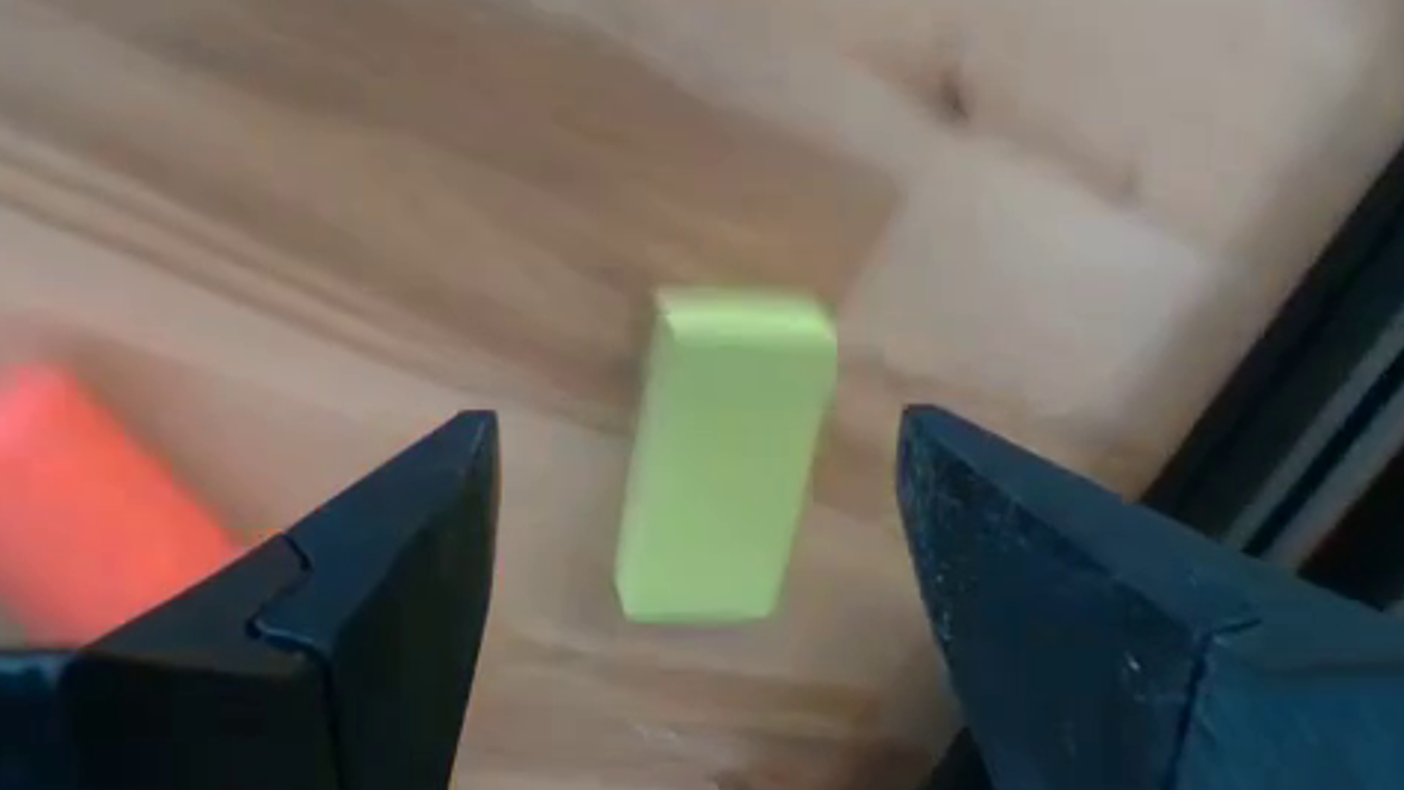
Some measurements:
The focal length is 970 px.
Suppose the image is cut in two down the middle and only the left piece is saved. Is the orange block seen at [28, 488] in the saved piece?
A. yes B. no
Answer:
A.
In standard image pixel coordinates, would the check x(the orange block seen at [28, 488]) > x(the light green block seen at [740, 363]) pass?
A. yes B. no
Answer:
B.
